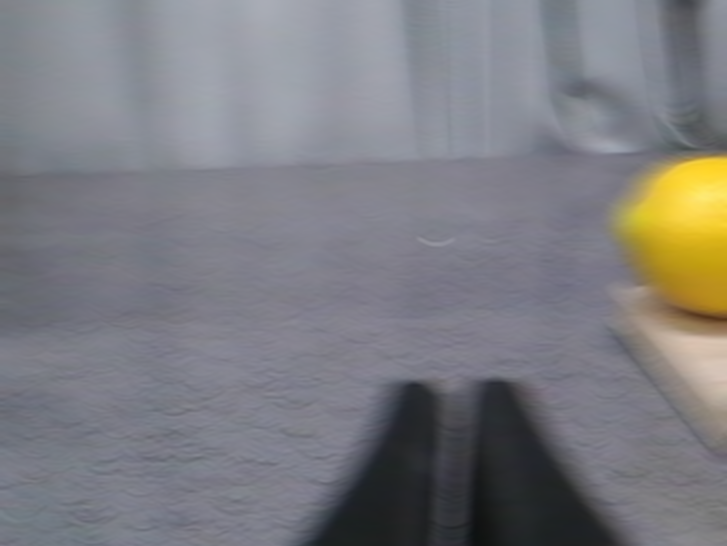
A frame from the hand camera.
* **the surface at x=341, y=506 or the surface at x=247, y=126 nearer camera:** The surface at x=341, y=506
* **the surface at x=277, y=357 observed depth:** 17.9in
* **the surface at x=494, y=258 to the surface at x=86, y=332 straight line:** 8.3in
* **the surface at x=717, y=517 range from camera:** 12.8in
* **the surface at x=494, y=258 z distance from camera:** 22.2in
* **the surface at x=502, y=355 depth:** 17.6in
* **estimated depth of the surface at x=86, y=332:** 19.4in
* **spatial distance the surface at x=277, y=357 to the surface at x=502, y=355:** 3.8in
